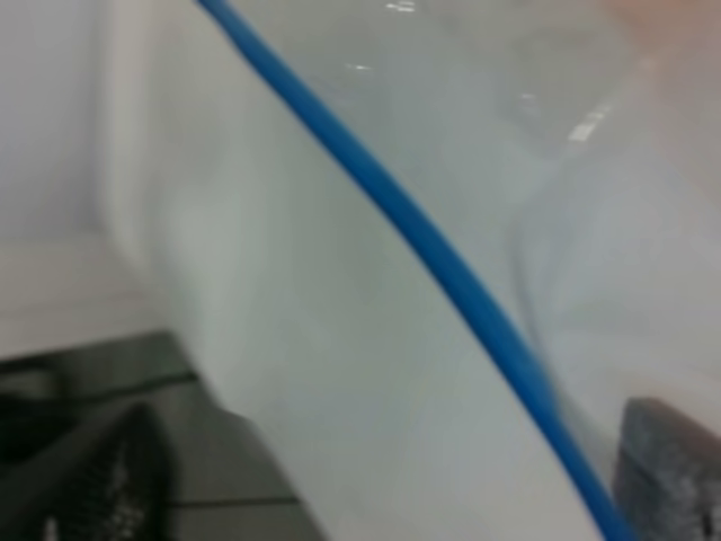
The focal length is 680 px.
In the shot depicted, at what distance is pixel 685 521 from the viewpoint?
102mm

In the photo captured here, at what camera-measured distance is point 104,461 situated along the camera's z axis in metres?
0.107

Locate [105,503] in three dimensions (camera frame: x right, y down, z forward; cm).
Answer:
(-4.0, 3.6, 10.8)

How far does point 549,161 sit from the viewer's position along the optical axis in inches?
9.09

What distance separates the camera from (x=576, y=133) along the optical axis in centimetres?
22.1

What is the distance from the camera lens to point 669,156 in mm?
198

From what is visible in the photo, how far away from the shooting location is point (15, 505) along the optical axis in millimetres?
85

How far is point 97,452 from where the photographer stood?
0.345 ft

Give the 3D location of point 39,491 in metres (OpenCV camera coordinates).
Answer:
(-0.042, 0.029, 0.090)

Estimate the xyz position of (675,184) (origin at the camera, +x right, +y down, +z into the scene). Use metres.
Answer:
(0.089, -0.025, 0.197)

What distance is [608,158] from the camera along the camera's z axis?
213mm

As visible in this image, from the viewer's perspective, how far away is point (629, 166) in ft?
0.684
